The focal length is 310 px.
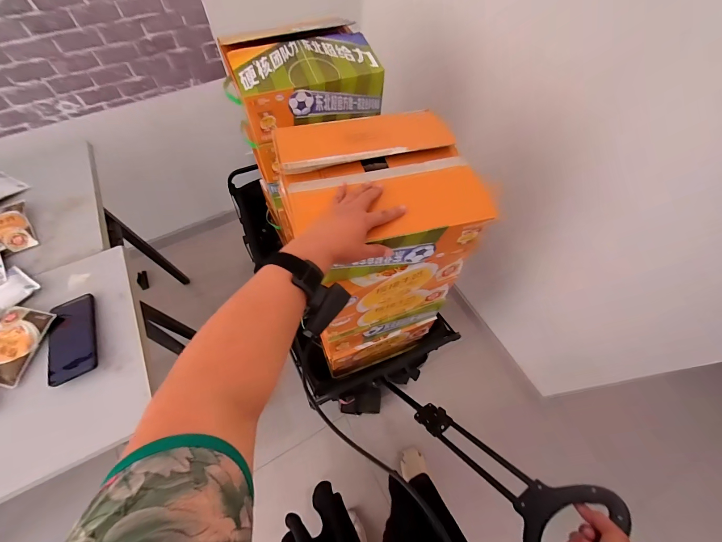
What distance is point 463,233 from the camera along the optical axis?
500 millimetres

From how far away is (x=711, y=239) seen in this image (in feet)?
1.815

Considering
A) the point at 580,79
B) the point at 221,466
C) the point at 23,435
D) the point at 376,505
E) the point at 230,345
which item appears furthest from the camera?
the point at 376,505

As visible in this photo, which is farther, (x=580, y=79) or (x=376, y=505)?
(x=376, y=505)

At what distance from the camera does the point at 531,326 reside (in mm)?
1178

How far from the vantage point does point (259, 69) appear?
632 mm

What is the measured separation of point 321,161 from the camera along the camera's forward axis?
49.1cm

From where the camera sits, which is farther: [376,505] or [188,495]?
[376,505]

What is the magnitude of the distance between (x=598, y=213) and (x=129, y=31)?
1404 mm

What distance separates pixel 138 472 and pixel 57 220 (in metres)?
0.789

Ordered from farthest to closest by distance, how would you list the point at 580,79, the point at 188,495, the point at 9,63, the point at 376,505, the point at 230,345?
1. the point at 376,505
2. the point at 9,63
3. the point at 580,79
4. the point at 230,345
5. the point at 188,495

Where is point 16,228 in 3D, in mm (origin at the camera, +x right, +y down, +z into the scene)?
(-759, -93, 675)

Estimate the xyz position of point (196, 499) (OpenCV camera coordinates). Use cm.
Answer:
(-9.3, 13.0, 17.4)

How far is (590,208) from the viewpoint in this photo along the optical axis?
0.808 m

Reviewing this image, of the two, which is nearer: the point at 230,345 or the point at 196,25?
the point at 230,345

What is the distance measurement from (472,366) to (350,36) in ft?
4.462

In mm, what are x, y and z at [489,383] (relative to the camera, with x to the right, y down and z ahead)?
(590, 516, 1412)

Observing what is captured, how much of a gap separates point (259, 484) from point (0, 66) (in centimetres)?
139.6

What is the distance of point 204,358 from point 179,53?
116.7 centimetres

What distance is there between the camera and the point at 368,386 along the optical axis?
1124mm

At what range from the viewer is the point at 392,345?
0.913m

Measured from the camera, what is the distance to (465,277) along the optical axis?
4.342 feet

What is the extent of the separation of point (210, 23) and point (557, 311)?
1.482 m
